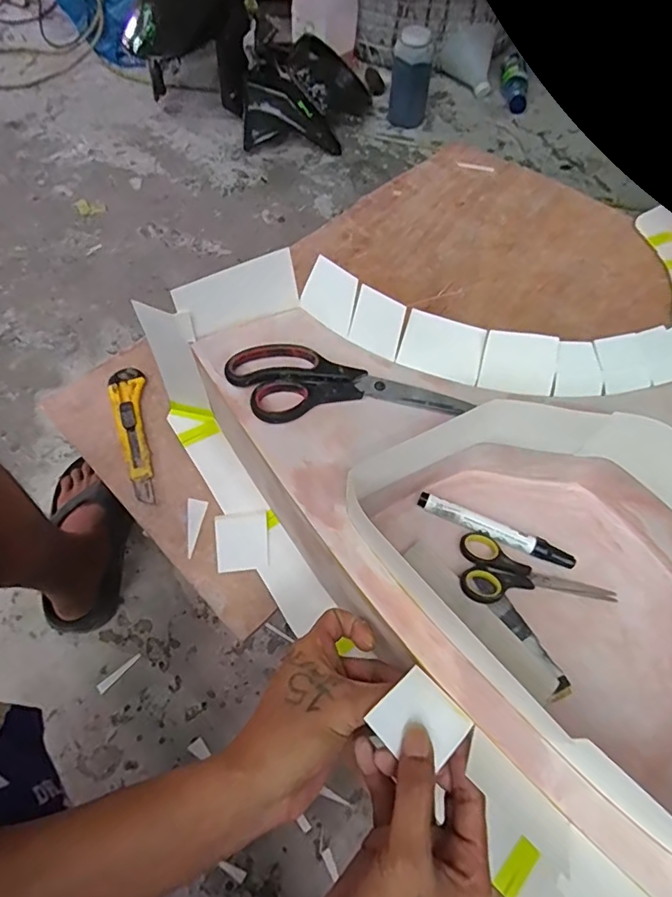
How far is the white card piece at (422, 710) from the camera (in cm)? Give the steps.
Opposite edges: (387, 693), (452, 755)
Physical span across the line of sight ≈ 5.6 cm
Apparent span = √((452 - 387)² + (755 - 693)²) = 90 px
Focal length ≈ 530 px
Depth = focal length · physical span / apparent span = 530 · 5.6 / 90 = 33.0 cm
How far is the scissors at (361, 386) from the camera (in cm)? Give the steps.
Opposite edges: (250, 405), (473, 405)
Physical span across the line of sight ≈ 18.7 cm
Apparent span = 473 - 250 = 223 px
Depth = focal length · physical span / apparent span = 530 · 18.7 / 223 = 44.4 cm
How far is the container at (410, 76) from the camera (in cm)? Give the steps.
Opposite edges: (415, 24), (406, 129)
Physical span across the line of sight ≈ 24.7 cm
Apparent span = √((415 - 406)² + (129 - 24)²) = 105 px
Depth = focal length · physical span / apparent span = 530 · 24.7 / 105 = 124.7 cm
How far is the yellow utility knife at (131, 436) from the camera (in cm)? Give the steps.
Opposite edges: (127, 368), (138, 500)
Physical span across the line of sight ≈ 14.4 cm
Apparent span = √((138 - 127)² + (500 - 368)²) = 132 px
Depth = focal length · physical span / apparent span = 530 · 14.4 / 132 = 57.8 cm
